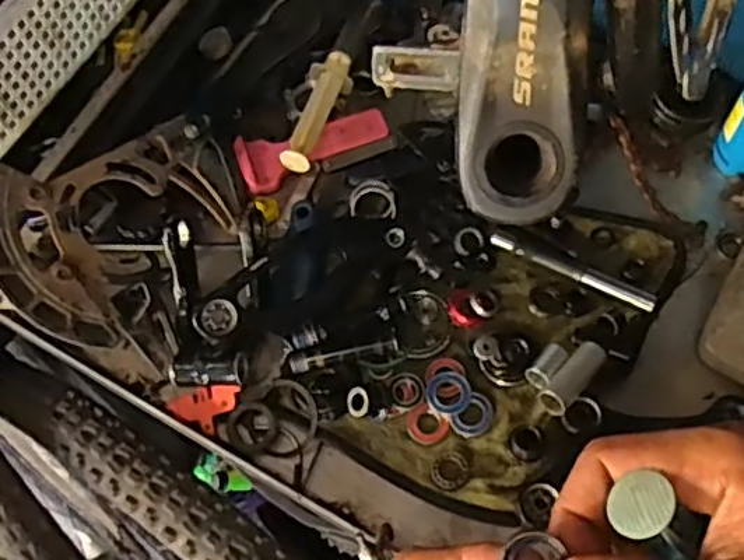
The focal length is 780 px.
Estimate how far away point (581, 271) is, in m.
0.554
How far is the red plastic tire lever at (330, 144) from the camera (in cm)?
62.1
